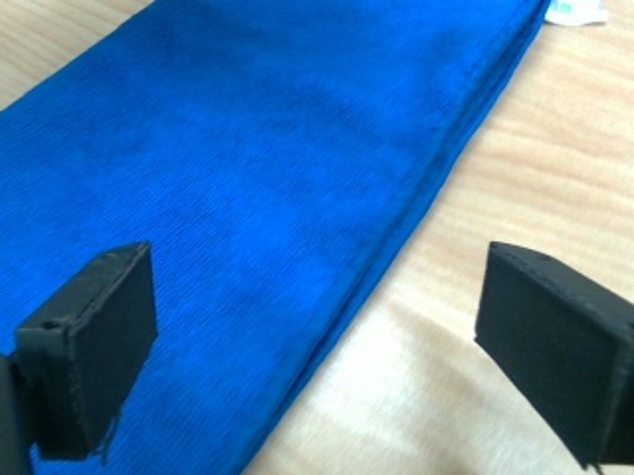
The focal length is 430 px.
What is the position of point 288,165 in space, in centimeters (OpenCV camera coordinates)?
(-1.0, -2.5, 15.0)

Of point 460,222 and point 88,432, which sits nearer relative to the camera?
point 88,432

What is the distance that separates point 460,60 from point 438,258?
82 mm

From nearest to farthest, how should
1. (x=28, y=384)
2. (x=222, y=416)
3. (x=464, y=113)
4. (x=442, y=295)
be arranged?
(x=28, y=384) → (x=222, y=416) → (x=442, y=295) → (x=464, y=113)

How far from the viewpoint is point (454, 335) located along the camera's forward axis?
0.412 feet

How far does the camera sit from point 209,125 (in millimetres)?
159

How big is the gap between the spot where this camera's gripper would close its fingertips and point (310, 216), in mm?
32

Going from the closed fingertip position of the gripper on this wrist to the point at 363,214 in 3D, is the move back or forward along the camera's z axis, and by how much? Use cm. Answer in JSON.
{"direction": "forward", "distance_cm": 3.1}

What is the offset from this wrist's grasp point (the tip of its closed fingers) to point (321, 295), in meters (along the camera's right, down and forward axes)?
(0.003, 0.011, 0.016)

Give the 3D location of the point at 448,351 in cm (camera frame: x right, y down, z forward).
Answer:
(3.6, 3.2, 12.3)

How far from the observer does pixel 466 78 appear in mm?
164

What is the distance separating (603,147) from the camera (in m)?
0.159

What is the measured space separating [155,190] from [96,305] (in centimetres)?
8.8

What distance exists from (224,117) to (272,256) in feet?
0.199

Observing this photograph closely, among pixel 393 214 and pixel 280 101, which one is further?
pixel 280 101

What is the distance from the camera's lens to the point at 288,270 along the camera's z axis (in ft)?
0.437

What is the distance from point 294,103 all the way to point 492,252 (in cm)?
9.9

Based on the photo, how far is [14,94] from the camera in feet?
0.571

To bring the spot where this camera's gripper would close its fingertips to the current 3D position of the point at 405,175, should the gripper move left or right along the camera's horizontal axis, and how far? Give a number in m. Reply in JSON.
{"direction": "right", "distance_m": 0.031}

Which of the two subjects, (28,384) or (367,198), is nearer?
(28,384)

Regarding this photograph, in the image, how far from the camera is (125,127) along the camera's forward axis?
0.516ft

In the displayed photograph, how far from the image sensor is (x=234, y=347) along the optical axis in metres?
0.120

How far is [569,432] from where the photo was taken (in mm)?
75

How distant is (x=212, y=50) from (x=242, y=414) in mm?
143

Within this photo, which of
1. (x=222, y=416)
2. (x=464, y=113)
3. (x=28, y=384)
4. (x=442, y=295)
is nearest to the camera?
(x=28, y=384)

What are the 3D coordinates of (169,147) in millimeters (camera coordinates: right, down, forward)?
(-54, -33, 154)

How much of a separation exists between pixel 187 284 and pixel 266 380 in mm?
38
